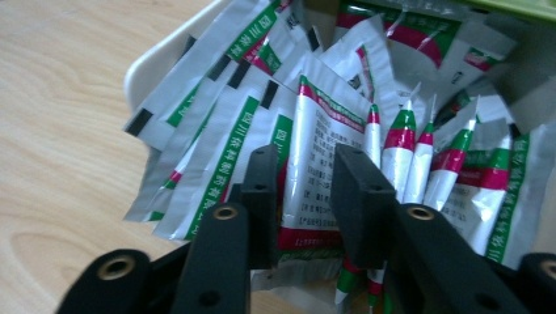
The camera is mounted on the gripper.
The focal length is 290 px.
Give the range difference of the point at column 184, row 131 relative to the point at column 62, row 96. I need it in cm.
-14.2
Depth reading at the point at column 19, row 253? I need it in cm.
15.9
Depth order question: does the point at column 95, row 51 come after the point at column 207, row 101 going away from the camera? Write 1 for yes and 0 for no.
1
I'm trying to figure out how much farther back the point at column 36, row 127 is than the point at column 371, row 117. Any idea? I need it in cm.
12.8
